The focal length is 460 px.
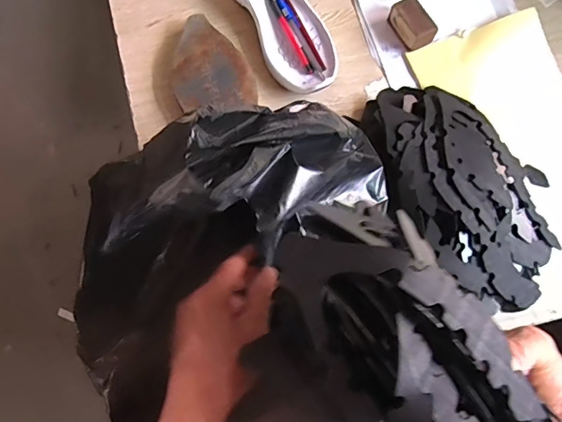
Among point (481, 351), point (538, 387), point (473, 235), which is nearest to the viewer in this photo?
point (481, 351)

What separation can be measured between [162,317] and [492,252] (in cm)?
39.8

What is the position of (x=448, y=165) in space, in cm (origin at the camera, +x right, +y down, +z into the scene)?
(20.6, -5.6, 57.6)

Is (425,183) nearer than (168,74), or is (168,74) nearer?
(425,183)

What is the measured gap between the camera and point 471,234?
569 mm

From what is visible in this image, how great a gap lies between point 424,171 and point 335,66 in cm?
19.3

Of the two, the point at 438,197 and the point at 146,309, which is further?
the point at 438,197

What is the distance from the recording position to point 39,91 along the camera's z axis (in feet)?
4.419

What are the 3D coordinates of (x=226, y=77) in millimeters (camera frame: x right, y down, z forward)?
(-76, -183, 636)

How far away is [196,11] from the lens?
2.248ft

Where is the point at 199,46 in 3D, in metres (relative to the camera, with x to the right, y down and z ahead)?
(-0.115, -0.231, 0.646)

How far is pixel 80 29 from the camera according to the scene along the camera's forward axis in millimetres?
1335

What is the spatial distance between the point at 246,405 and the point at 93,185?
0.219m

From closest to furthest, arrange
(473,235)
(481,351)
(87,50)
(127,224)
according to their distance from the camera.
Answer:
(481,351), (127,224), (473,235), (87,50)

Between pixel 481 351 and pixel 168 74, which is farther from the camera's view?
pixel 168 74

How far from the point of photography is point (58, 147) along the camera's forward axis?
137.1cm

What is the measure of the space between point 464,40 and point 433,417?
600mm

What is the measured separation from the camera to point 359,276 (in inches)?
9.94

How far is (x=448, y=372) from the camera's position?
0.247 meters

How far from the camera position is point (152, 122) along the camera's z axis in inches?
24.83

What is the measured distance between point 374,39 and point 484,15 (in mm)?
168

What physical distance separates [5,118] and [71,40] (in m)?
0.306

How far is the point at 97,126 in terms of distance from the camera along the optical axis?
1.371 meters
